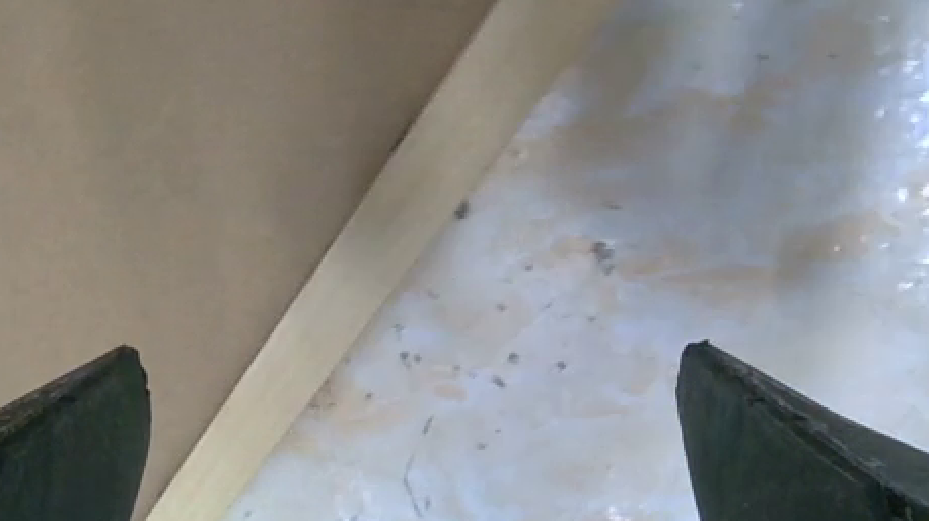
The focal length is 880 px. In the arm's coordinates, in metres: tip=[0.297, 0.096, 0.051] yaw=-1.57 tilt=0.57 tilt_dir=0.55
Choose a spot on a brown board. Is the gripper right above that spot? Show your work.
Brown board: pixel (33, 7)
Spot straight below the gripper: (474, 274)
Error right in the picture: about -0.096 m
Error up in the picture: about 0.051 m
Picture right, in the arm's axes = (cos(yaw), sin(yaw)) = (cos(-1.57), sin(-1.57)) = (0.001, -1.000)
Picture up, in the arm's axes = (-sin(yaw), cos(yaw)) = (1.000, 0.001)
Move = error right * picture right + error up * picture up = -0.096 * (0.001, -1.000) + 0.051 * (1.000, 0.001) = (0.051, 0.096) m
New position = tip + move = (0.297, 0.096) + (0.051, 0.096) = (0.348, 0.192) m
Length of the move = sqrt(0.051^2 + 0.096^2) = 0.109 m
Lined up (within 0.02 m)? 0.109 >= 0.02, so no
